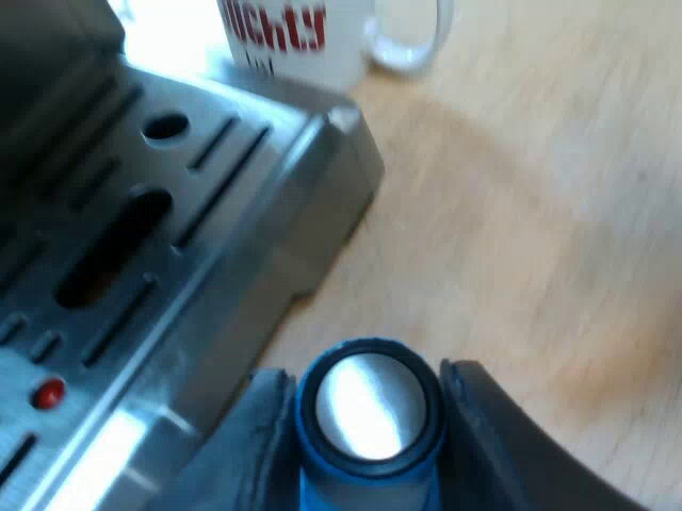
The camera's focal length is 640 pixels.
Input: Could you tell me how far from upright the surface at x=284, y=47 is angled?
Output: 2 deg.
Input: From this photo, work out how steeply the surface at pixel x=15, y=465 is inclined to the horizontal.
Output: 1 deg.
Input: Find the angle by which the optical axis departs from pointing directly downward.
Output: 36 deg.
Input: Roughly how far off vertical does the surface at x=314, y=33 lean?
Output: 2 deg.
